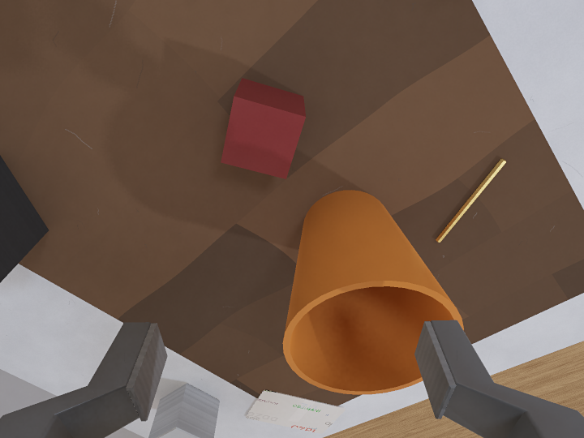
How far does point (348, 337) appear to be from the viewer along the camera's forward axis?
199 millimetres

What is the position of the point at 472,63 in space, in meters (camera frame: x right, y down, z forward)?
(0.088, -0.076, 0.176)

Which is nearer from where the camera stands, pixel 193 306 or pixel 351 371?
pixel 351 371

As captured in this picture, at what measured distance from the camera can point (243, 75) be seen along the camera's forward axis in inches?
7.05

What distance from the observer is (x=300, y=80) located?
0.592 feet

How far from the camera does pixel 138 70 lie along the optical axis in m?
0.177

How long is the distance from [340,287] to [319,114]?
0.096 m

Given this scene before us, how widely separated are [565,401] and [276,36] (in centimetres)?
264.9

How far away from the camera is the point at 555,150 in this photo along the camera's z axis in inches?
8.00

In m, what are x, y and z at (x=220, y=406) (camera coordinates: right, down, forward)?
(-0.070, 0.183, 0.352)

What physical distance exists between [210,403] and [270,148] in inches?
10.68

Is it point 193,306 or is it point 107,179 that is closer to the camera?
point 107,179

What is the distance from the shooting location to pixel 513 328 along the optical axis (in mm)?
289

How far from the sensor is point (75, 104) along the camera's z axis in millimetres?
186

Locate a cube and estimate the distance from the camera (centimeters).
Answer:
[264,128], 16.1 centimeters

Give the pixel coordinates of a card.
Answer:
(294,412)

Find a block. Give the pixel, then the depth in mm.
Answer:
(186, 414), 309 mm

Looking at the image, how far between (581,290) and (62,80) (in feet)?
1.172

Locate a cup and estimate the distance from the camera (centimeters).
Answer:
[363,320], 20.7 centimeters

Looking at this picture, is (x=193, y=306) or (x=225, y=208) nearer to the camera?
(x=225, y=208)

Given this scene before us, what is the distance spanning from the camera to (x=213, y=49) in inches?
6.78
